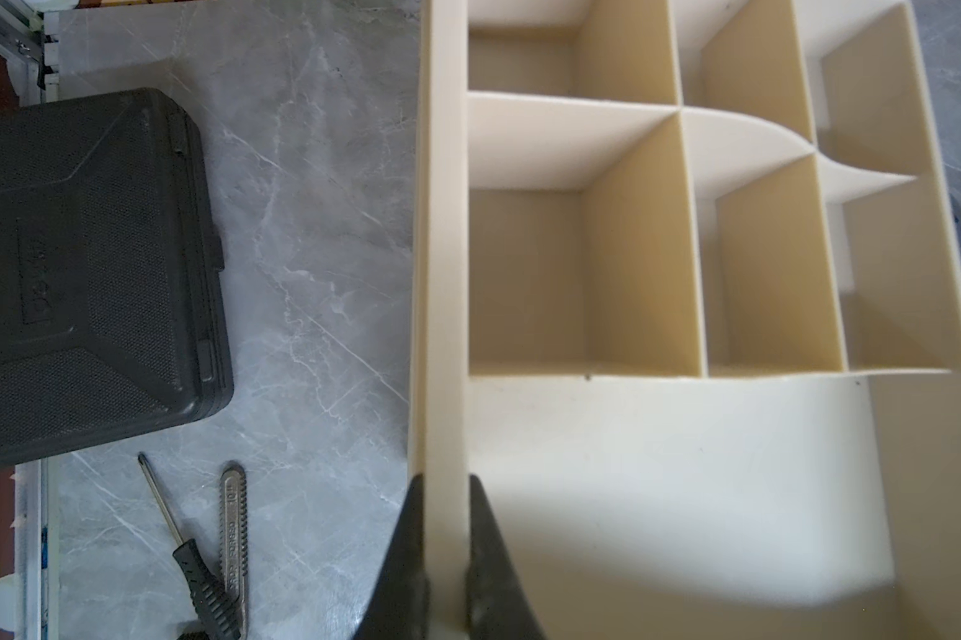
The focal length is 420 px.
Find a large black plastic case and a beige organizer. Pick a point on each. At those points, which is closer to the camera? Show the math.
Large black plastic case: at (54, 201), depth ~ 29.0 cm
Beige organizer: at (678, 511), depth ~ 14.2 cm
Comparison: 14.2 < 29.0
Answer: beige organizer
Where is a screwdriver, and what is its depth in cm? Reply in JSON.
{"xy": [211, 601], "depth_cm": 29.4}
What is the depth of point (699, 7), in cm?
15.3
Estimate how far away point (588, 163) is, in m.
0.136
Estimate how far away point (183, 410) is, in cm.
27.8
